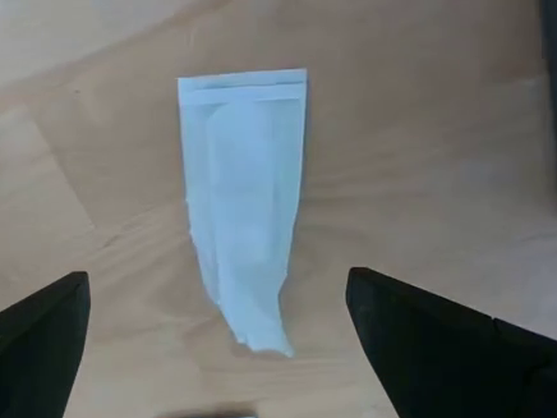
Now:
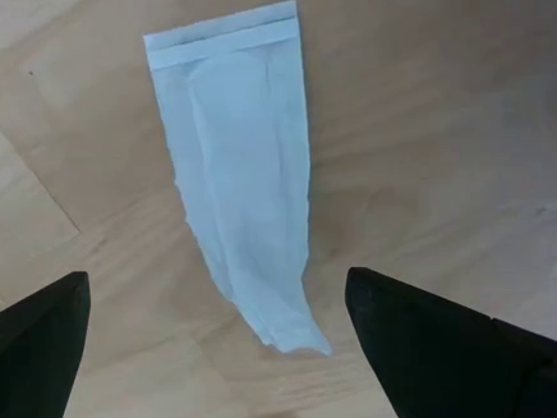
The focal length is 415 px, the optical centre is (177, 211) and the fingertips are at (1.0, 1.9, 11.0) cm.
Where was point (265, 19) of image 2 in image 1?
[279, 80]
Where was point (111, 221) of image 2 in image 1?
[124, 222]
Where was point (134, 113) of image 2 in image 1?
[159, 137]
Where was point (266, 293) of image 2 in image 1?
[247, 300]
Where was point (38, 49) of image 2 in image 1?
[85, 73]
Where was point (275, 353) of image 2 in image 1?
[246, 351]
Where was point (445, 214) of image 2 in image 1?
[398, 254]
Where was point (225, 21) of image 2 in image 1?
[246, 76]
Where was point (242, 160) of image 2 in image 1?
[243, 188]
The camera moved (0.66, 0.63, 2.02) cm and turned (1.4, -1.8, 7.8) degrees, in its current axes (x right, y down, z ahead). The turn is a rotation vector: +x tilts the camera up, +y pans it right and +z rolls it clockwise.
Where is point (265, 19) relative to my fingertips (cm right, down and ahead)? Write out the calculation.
Match in image 1: (279, 80)
Lens distortion: small
Corrected for the turn = (279, 80) rotated by (-1.4, 1.8, -7.8) degrees = (274, 77)
Disparity in y = 77 − 19 = 58 px
Pixels from centre = 77 − 211 = -134 px
Depth = (focal length × move down − pixels from centre × move ahead) ÷ disparity = (415 × 0.63 − (-134) × 2.02) ÷ 58 = (261.45 − (-270.68)) ÷ 58 = 532.13 ÷ 58 = 9.2 cm
Right of the camera = (x − centre x) × depth ÷ focal length = (265 − 177) × 9.2 ÷ 415 = 2.0 cm
Down from the camera = (y − centre y) × depth ÷ focal length = (19 − 211) × 9.2 ÷ 415 = -4.3 cm
Offset = (right, down, depth) − fingertips = (2.0, -4.3, 9.2) − (1.0, 1.9, 11.0) = (1.0, -6.2, -1.8) cm
If I closed now, would that point be between the fingertips? no
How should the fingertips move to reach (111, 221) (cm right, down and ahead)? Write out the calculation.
Match in image 1: (124, 222)
Lens distortion: small
Corrected for the turn = (124, 222) rotated by (-1.4, 1.8, -7.8) degrees = (140, 238)
Disparity in x = 140 − 111 = 29 px
Pixels from centre = 140 − 177 = -37 px
Depth = (focal length × move right − pixels from centre × move ahead) ÷ disparity = (415 × 0.66 − (-37) × 2.02) ÷ 29 = (273.9 − (-74.74)) ÷ 29 = 348.64 ÷ 29 = 12.0 cm
Right of the camera = (x − centre x) × depth ÷ focal length = (111 − 177) × 12.0 ÷ 415 = -1.9 cm
Down from the camera = (y − centre y) × depth ÷ focal length = (221 − 211) × 12.0 ÷ 415 = 0.3 cm
Offset = (right, down, depth) − fingertips = (-1.9, 0.3, 12.0) − (1.0, 1.9, 11.0) = (-2.9, -1.6, 1.0) cm
If I closed now, would that point be between the fingertips? no
